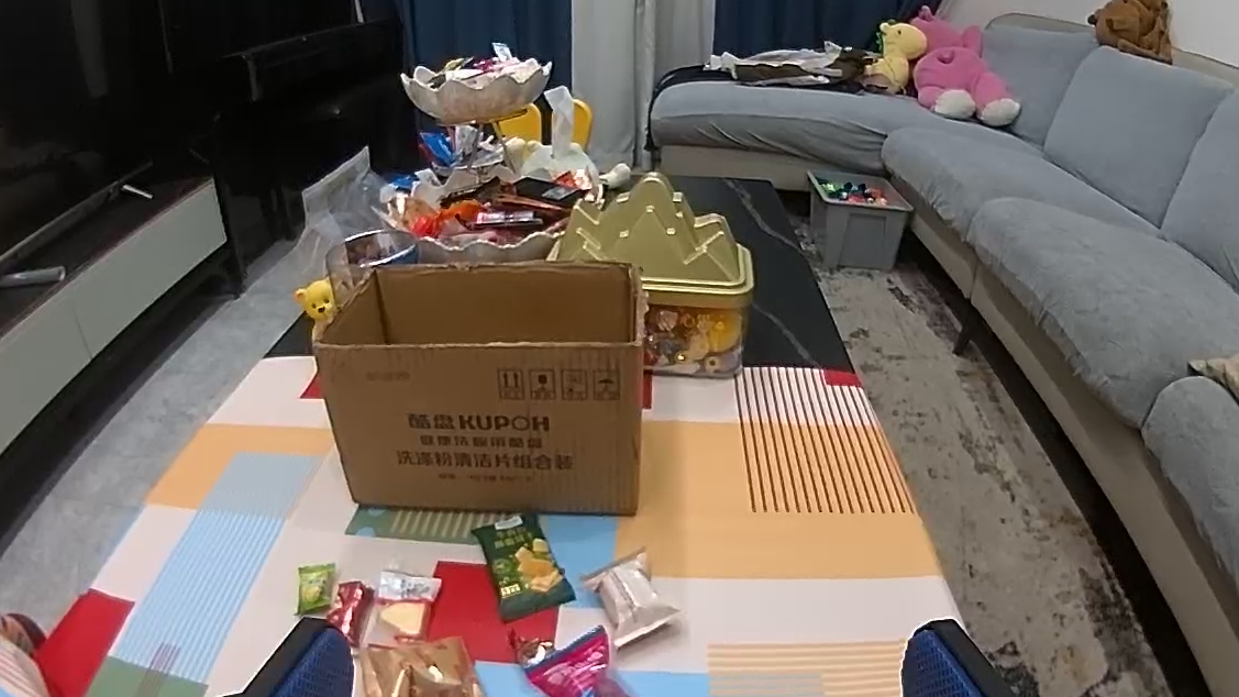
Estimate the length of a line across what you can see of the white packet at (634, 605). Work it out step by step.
True size: about 5.3 cm
Edges: (614, 563), (649, 634)
Apparent size = sqrt((649 - 614)^2 + (634 - 563)^2) = 79 px
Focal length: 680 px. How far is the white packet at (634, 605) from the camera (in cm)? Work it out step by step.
Distance from the camera = focal length * true size / apparent size = 680 * 5.3 / 79 = 45.6 cm
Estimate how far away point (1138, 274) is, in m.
0.940
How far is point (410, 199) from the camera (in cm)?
78.2
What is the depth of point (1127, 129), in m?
1.416
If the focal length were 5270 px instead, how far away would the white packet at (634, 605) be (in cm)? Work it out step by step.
Distance from the camera = focal length * true size / apparent size = 5270 * 5.3 / 79 = 353.6 cm
